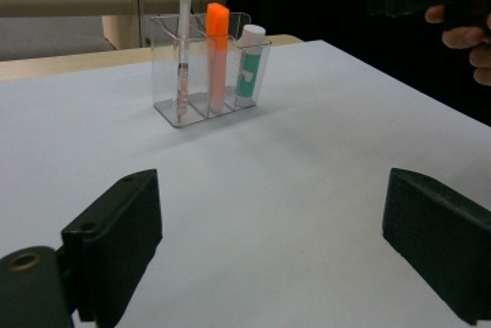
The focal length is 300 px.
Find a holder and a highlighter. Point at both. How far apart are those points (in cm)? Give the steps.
Holder: at (227, 71), depth: about 32.8 cm
Highlighter: at (216, 101), depth: about 34.7 cm
Gap across the image: about 3.3 cm
Depth gap = 34.7 - 32.8 = 1.9 cm
Distance = sqrt(gap across the image^2 + depth gap^2) = sqrt(3.3^2 + 1.9^2) = 3.8 cm
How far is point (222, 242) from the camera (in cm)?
23.6
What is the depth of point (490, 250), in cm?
6.8
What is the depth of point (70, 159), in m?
0.272
